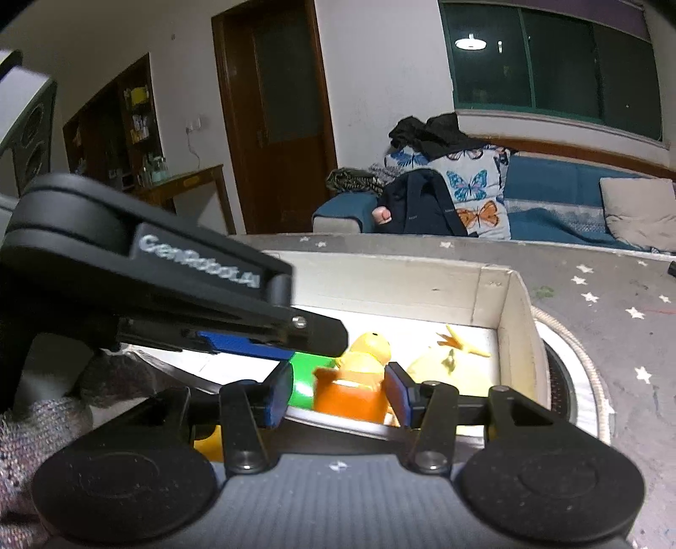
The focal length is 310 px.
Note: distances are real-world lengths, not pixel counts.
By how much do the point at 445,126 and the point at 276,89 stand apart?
1.405 meters

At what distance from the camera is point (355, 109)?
5.834 feet

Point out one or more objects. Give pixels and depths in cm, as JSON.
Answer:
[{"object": "orange toy", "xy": [350, 392], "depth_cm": 14.5}]

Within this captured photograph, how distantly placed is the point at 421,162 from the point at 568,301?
4.465 ft

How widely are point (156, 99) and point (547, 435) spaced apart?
10.728ft

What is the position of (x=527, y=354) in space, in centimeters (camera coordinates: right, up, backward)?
(13.1, -4.3, -18.5)

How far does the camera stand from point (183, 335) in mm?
146

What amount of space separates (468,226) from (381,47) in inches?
49.72

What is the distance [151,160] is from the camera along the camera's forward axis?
2.247 m

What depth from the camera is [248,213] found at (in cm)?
246.2

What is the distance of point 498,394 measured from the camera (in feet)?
0.275

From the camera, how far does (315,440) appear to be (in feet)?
0.517

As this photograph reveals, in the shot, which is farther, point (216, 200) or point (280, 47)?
point (216, 200)

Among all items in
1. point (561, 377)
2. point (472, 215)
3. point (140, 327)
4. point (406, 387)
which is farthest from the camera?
point (472, 215)

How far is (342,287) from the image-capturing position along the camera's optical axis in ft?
1.116

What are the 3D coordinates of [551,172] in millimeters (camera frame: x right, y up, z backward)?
(1242, 691, -1408)

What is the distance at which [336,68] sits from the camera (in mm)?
1662

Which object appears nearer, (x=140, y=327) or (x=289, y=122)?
(x=140, y=327)
